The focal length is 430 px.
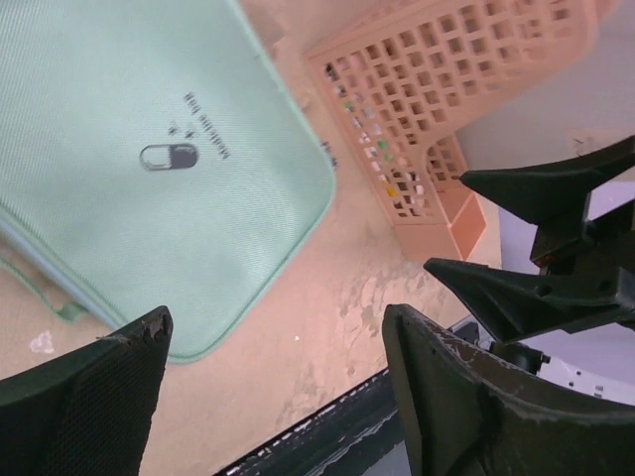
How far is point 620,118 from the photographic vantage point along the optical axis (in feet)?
1.299

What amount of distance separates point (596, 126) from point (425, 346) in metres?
0.408

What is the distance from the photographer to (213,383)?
41.3 cm

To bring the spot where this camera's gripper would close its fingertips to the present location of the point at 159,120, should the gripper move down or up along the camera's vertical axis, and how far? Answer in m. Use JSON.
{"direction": "up", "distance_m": 0.104}

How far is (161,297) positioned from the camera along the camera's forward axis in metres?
0.284

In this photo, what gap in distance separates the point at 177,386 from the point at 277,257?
158 millimetres

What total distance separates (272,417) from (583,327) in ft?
1.076

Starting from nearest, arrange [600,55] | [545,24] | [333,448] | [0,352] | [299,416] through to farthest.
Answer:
[0,352], [545,24], [600,55], [299,416], [333,448]

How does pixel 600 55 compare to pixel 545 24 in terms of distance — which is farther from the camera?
pixel 600 55

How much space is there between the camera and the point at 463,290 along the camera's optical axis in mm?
307

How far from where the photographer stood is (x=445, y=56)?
0.388 meters

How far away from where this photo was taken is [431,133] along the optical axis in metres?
0.456

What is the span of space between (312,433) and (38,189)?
400 millimetres

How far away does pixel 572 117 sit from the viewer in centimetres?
42.7

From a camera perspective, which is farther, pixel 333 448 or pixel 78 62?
pixel 333 448

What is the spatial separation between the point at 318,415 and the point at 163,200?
34.6 centimetres

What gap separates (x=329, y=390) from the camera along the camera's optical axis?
52.4 cm

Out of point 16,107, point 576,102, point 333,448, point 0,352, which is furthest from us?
point 333,448

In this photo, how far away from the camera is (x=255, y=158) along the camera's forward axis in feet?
1.083

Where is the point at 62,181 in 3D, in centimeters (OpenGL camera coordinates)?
(-14.8, 3.2, -24.2)

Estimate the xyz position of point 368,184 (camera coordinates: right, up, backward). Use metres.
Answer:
(0.067, 0.069, -0.564)

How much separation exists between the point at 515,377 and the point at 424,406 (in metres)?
0.035

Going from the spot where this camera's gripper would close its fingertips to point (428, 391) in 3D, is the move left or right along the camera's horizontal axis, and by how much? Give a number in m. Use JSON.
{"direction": "right", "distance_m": 0.040}

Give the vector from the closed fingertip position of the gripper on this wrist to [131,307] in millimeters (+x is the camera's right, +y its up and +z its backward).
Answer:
(-109, -19, -123)

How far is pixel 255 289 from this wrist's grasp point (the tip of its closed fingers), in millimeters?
192

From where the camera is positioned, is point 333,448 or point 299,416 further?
point 333,448

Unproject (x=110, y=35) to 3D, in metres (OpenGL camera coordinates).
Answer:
(-0.126, 0.123, -0.256)
